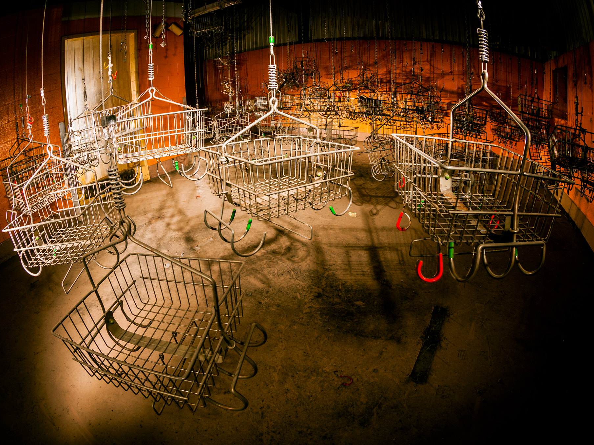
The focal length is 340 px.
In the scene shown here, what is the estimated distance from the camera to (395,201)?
5.04m

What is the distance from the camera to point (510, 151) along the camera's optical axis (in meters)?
2.15

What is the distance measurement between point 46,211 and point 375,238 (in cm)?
407

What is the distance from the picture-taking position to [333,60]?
9033mm

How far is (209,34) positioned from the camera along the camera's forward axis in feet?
31.2

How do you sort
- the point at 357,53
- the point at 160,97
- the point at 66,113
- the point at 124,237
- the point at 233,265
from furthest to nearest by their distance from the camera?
the point at 357,53 → the point at 160,97 → the point at 66,113 → the point at 233,265 → the point at 124,237

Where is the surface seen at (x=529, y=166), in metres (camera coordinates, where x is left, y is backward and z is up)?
(-1.32, -1.95, 0.32)

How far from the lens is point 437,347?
2463 millimetres

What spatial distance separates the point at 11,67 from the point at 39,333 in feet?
10.8

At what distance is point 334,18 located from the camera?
8.47 m

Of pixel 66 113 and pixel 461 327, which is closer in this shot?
pixel 461 327

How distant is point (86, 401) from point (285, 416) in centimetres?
127

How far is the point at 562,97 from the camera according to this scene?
5.01m

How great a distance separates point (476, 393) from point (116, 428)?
2.19 metres

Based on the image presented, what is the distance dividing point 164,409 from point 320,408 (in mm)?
968

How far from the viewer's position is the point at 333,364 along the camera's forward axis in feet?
7.67

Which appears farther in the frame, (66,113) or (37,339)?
(66,113)

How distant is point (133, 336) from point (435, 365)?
1953 millimetres

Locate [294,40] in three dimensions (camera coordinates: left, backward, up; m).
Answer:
(0.08, -9.32, 5.03)

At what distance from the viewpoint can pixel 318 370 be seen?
231 cm

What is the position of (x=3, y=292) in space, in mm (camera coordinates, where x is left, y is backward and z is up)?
(2788, -3145, -660)

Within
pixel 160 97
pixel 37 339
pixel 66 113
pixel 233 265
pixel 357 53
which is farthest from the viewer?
pixel 357 53

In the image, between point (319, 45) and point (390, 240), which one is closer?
point (390, 240)
